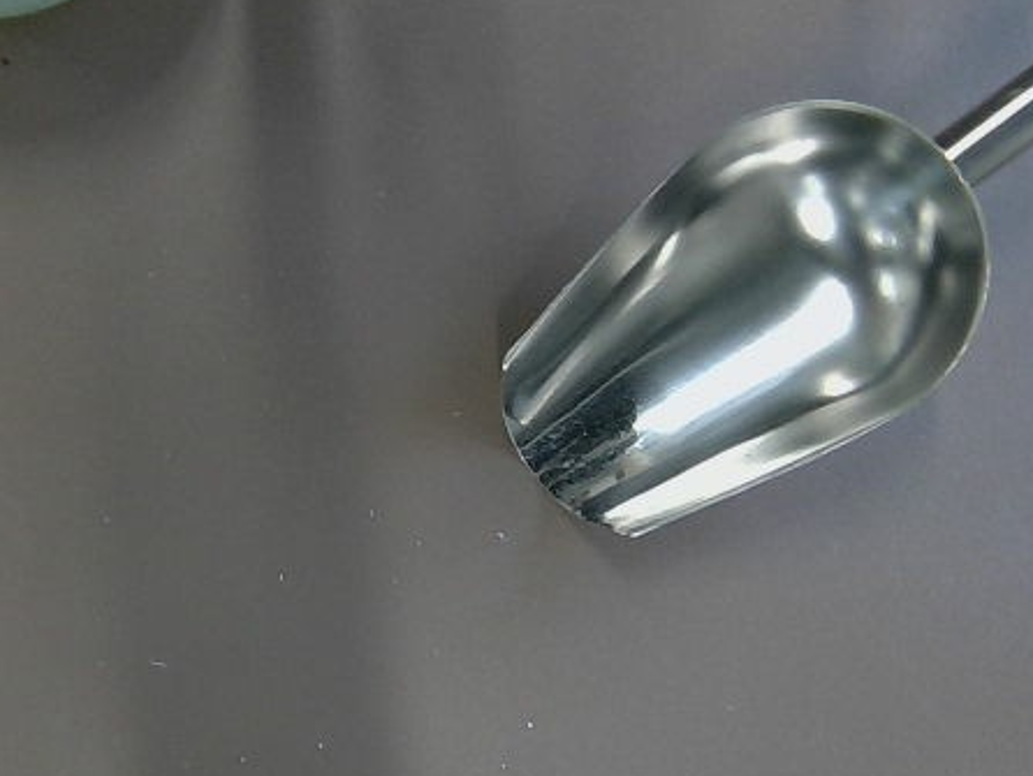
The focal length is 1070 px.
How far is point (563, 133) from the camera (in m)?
0.355
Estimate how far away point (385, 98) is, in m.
0.360
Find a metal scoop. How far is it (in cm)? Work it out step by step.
Position in the image: (786, 297)
Endpoints: (779, 110), (921, 394)
Apparent size = √((921 − 779)² + (394 − 110)²) = 318 px
Real size ≈ 9.3 cm
Distance from the camera = focal length × real size / apparent size = 1070 × 9.3 / 318 = 31.3 cm
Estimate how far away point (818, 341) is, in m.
0.323
